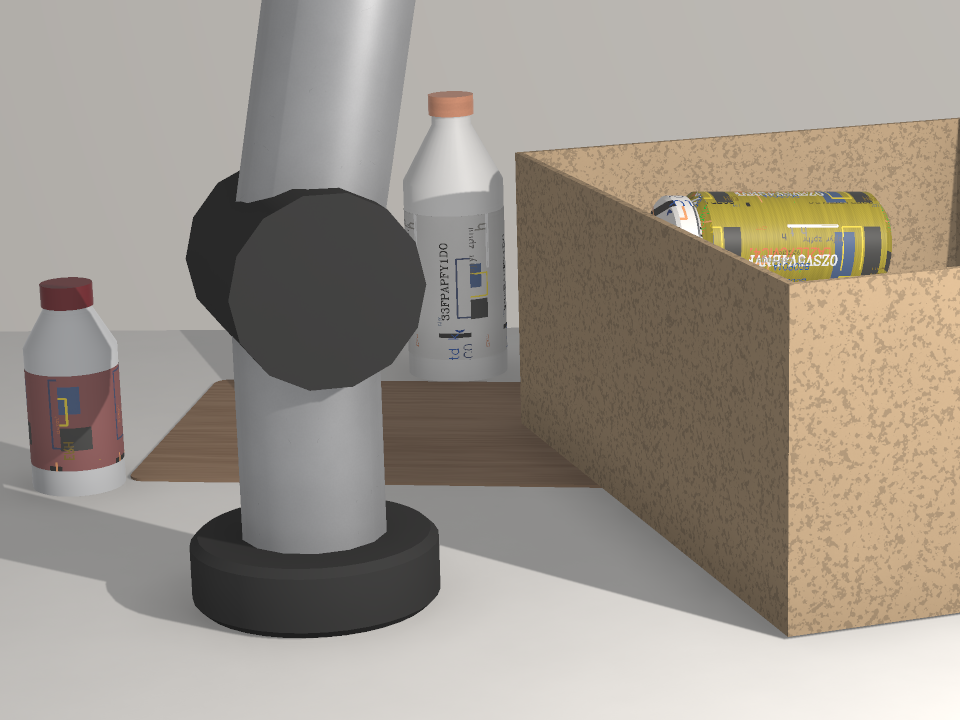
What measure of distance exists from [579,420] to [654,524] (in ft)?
0.398

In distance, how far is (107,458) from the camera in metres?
1.416

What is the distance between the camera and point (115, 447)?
4.662 feet

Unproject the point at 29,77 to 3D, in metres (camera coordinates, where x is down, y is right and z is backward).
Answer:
(-0.515, -0.821, -4.488)

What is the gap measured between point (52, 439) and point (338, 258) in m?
0.328

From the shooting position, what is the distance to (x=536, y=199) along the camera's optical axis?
4.786 feet

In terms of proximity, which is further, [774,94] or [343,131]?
[774,94]

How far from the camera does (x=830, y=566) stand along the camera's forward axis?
1159mm

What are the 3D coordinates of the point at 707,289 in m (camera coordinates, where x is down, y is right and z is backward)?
(-0.035, 0.112, -1.214)

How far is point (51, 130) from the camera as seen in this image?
4.498 metres

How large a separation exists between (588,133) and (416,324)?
2.981 metres

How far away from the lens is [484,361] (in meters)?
1.641

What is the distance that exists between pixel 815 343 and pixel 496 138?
3075 mm

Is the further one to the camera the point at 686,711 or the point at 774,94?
the point at 774,94

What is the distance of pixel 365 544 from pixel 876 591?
0.248m

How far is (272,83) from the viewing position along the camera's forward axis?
3.780ft

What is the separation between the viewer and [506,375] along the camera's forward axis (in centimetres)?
165.2

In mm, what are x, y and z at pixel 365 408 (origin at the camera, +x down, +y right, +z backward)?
(23, -55, -1191)

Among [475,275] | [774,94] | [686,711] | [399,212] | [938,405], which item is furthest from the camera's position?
[399,212]

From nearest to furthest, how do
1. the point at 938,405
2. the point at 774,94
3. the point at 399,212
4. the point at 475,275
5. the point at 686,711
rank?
the point at 686,711
the point at 938,405
the point at 475,275
the point at 774,94
the point at 399,212

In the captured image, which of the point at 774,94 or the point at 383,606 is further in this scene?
the point at 774,94

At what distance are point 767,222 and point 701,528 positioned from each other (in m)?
0.243

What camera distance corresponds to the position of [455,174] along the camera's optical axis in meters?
1.609
